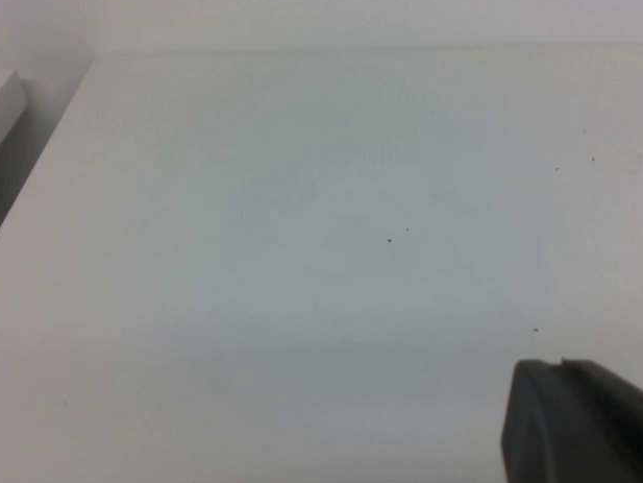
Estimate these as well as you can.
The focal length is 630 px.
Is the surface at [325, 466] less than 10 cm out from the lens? No
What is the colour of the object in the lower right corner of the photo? Dark grey or black
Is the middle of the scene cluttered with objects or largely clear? Largely clear
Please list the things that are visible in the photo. A flat surface, small specks, part of a gripper, and a partial object at the left edge
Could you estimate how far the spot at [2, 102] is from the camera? Somewhere near 58.8 cm.
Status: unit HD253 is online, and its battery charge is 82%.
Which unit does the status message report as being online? The status message reports that unit HD253 is online.
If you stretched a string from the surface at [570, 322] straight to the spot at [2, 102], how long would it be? About 52.2 cm, straight-line.
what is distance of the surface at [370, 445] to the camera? Close to 27.9 cm.
